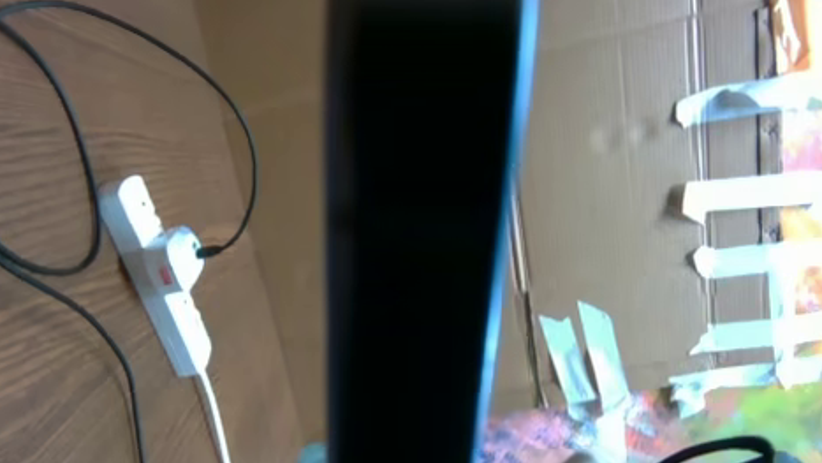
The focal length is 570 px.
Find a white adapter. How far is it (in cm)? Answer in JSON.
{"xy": [162, 263], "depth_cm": 50.9}
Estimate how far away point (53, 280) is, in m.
0.417
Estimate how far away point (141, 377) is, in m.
0.517
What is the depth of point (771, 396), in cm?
103.4
